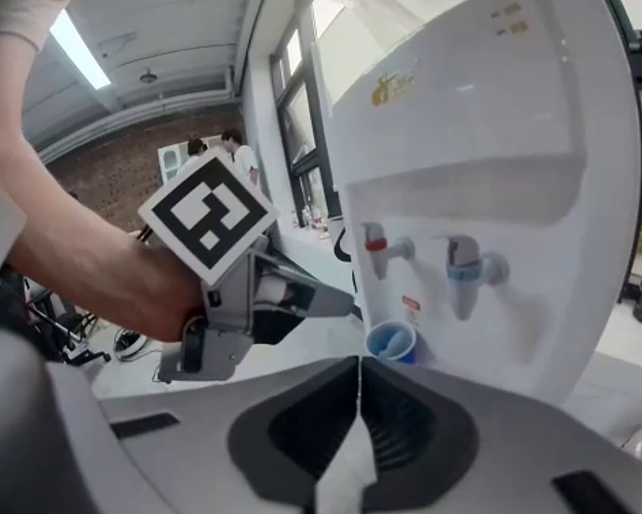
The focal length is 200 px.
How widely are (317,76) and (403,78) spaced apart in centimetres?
178.6

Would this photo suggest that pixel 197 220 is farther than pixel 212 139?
No

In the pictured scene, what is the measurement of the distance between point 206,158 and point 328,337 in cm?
123.3

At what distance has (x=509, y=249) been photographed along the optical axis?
9.3cm

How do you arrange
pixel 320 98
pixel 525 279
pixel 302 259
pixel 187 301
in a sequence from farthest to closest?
pixel 302 259
pixel 320 98
pixel 187 301
pixel 525 279

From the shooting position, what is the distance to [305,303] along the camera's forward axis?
0.17 meters

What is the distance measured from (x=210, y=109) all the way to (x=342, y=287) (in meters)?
3.33

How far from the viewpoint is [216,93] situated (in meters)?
2.40

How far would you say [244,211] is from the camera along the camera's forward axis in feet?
0.42

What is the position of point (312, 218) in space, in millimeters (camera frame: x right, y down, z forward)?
(-105, -436, 2308)

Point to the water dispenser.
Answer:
(497, 178)

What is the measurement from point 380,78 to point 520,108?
11.9cm

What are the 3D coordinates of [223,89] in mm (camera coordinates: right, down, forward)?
(-1522, -2406, 2455)

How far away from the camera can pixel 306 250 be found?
171.8 cm

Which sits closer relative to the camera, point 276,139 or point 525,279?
point 525,279

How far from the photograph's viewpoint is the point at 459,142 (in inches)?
3.77

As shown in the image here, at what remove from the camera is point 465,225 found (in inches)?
4.67

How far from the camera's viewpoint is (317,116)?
4.775 ft
